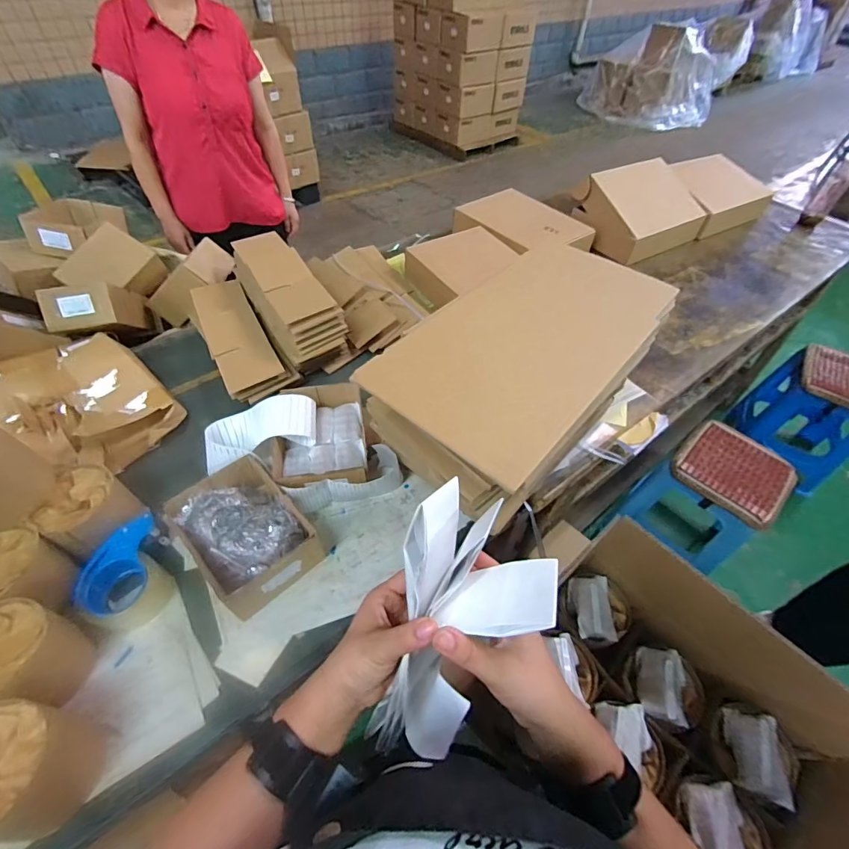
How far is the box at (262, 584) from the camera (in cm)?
67.3
